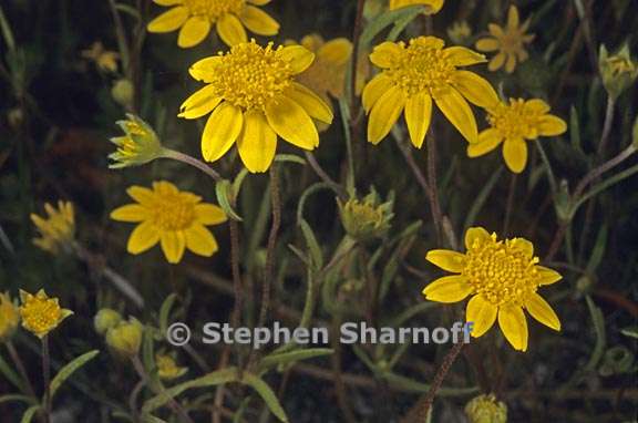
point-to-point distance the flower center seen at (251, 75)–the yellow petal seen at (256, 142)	1.0 centimeters
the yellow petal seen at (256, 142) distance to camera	22.7 centimeters
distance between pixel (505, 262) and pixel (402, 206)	7.4 centimeters
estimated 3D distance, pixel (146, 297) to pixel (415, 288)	5.0 centimeters
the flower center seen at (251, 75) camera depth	22.9 centimeters
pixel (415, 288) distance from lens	30.4 centimeters
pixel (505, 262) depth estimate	23.2 centimeters
